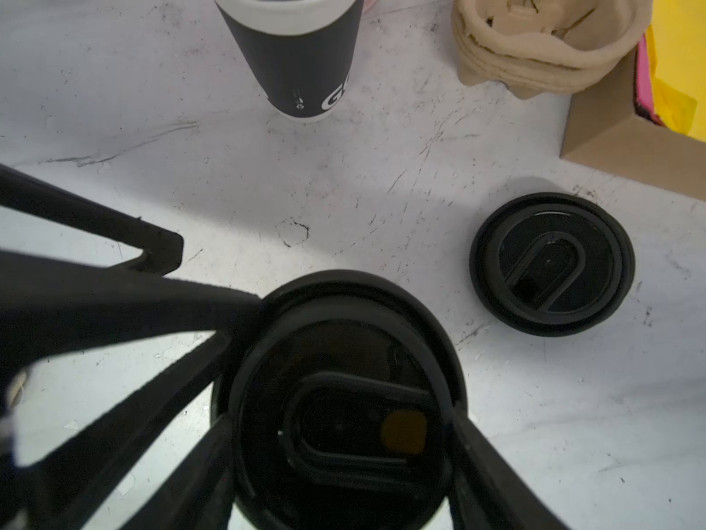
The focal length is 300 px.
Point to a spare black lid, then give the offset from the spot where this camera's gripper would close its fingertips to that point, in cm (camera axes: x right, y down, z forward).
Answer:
[552,263], offset (12.9, -5.0, 9.8)

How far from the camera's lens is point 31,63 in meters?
0.21

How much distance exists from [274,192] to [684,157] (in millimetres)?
269

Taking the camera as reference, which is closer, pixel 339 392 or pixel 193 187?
pixel 339 392

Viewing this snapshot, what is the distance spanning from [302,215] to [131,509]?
22.0 centimetres

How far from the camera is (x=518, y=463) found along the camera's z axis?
0.704 feet

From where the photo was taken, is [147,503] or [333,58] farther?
[333,58]

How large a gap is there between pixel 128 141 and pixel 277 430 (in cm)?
23.5

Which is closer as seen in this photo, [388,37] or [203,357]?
[203,357]

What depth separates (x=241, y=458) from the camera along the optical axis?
0.09 meters

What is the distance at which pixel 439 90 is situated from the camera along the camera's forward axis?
0.764ft

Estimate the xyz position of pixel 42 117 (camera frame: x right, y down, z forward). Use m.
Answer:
(-0.238, -0.105, 0.212)

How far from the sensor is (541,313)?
7.53 inches

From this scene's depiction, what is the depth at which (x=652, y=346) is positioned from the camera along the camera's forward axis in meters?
0.23

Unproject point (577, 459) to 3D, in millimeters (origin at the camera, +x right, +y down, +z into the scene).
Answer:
(156, 126, 217)

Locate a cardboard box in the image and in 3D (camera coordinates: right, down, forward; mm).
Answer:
(635, 146), at (181, -71, 199)

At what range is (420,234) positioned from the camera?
223 mm

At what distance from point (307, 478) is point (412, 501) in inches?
1.24

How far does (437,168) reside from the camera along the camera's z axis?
22.8cm
